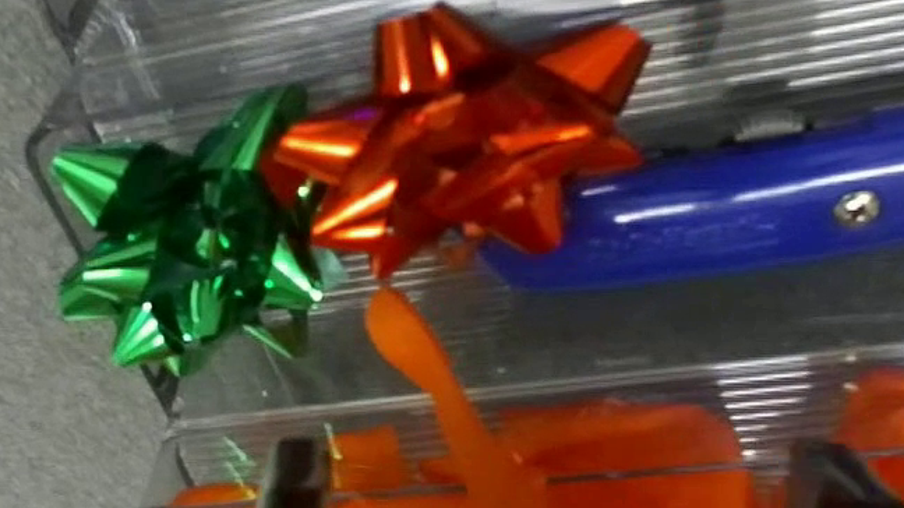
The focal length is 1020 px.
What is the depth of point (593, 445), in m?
0.214
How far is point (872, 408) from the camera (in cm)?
21.2
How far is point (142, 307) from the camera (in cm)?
21.5
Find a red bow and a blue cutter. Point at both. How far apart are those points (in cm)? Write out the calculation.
Red bow: at (461, 140), depth ≈ 19.1 cm
Blue cutter: at (837, 189), depth ≈ 19.8 cm
Difference across the image ≈ 7.4 cm
Depth difference = 19.8 - 19.1 = 0.7 cm
Total distance = √(difference across the image² + depth difference²) = √(7.4² + 0.7²) = 7.4 cm
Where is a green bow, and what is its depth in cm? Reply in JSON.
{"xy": [196, 239], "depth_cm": 20.7}
